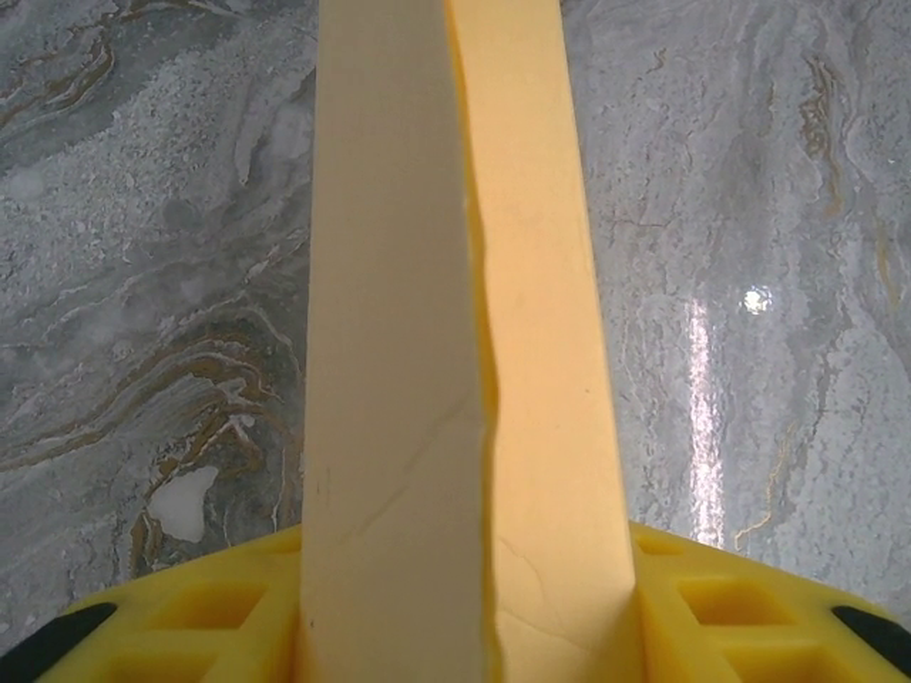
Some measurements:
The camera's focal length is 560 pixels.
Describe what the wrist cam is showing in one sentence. A long, pale yellow box-like object with a wavy seam sits between yellow gripper fingers, above a glossy grey marbled surface with brown veins.
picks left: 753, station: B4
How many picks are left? There are 753 picks left.
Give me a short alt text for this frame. Yellowish box-like object between yellow gripper fingers
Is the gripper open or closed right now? It's partly open, with the fingers on either side of a long pale yellow object.
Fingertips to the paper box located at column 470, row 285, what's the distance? 4.9cm
